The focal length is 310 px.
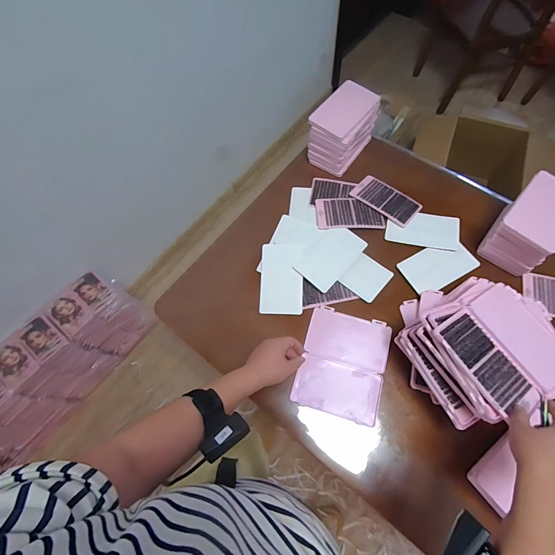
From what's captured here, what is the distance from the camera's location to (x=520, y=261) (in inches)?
27.77

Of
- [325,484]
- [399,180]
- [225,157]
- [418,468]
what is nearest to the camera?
[418,468]

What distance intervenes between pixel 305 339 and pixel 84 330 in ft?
3.120

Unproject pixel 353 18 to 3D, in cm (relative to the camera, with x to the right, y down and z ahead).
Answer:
(52.4, -178.8, 216.4)

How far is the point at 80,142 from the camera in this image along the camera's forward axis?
3.403ft

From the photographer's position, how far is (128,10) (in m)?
1.164

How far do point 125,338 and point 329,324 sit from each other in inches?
44.83

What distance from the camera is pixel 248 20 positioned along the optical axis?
152.7 centimetres

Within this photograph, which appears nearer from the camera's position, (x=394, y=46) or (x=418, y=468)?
(x=418, y=468)

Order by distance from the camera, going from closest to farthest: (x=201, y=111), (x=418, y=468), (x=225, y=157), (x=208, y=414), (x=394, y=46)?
(x=208, y=414) → (x=418, y=468) → (x=201, y=111) → (x=225, y=157) → (x=394, y=46)

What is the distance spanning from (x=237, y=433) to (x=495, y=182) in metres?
1.819

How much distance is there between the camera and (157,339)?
155.3 centimetres

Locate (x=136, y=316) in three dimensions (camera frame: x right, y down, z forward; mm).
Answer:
(-660, 182, 1465)

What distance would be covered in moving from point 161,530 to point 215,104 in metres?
1.777

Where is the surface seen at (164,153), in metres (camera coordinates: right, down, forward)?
(-0.519, -0.569, 1.441)

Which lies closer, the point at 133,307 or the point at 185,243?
the point at 133,307

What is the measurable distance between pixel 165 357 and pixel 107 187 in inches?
32.22

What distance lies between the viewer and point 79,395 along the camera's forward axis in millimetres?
1444

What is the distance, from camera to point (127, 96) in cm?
132.1

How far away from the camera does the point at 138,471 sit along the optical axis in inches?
15.33

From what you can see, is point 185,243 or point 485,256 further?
point 185,243

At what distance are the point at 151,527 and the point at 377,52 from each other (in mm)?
2930

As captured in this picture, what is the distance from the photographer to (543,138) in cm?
191.1
